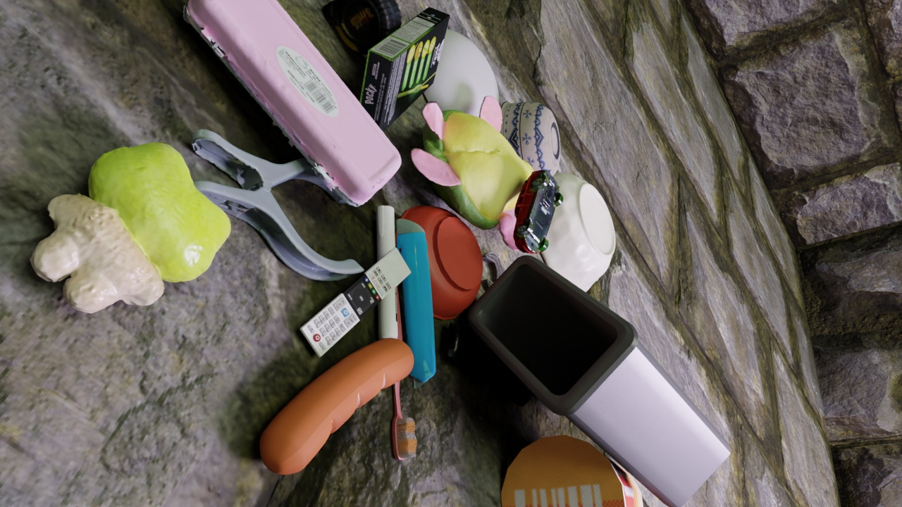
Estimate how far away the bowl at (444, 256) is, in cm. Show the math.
Edge pixels: (417, 205), (458, 315)
Real size across the line of sight: about 11.9 cm
Size in pixels = sqrt((458 - 417)^2 + (315 - 205)^2) = 117 px
Focal length: about 650 px
Depth = focal length * real size / size in pixels = 650 * 11.9 / 117 = 66.1 cm
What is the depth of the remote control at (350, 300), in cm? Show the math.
Edge pixels: (309, 343), (404, 260)
Real size across the line of sight: about 10.5 cm
Size in pixels = sqrt((404 - 309)^2 + (343 - 260)^2) = 126 px
Depth = focal length * real size / size in pixels = 650 * 10.5 / 126 = 54.2 cm
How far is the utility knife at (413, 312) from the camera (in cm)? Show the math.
Edge pixels: (410, 220), (424, 383)
Real size across the line of sight: about 15.1 cm
Size in pixels = sqrt((424 - 410)^2 + (383 - 220)^2) = 164 px
Depth = focal length * real size / size in pixels = 650 * 15.1 / 164 = 59.8 cm
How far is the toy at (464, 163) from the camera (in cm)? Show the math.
Edge pixels: (435, 102), (512, 249)
Real size across the line of sight: about 18.2 cm
Size in pixels = sqrt((512 - 435)^2 + (249 - 102)^2) = 166 px
Depth = focal length * real size / size in pixels = 650 * 18.2 / 166 = 71.3 cm
